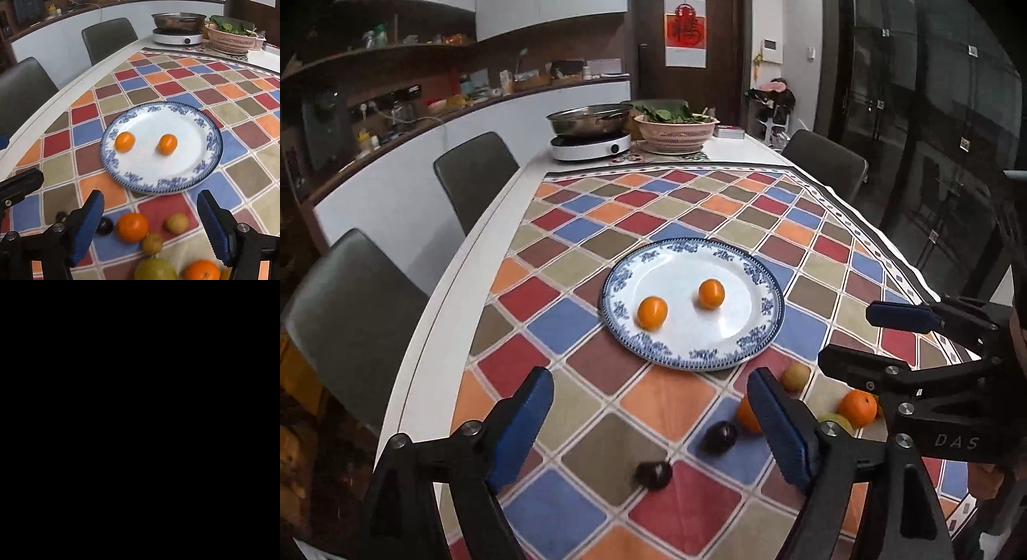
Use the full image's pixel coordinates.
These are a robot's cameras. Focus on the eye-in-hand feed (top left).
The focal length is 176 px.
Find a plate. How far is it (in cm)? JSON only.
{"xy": [204, 174], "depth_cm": 25.0}
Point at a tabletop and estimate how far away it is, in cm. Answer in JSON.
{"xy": [261, 131], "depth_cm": 31.7}
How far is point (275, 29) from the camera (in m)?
1.388
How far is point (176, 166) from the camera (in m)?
0.277
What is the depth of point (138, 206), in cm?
24.0
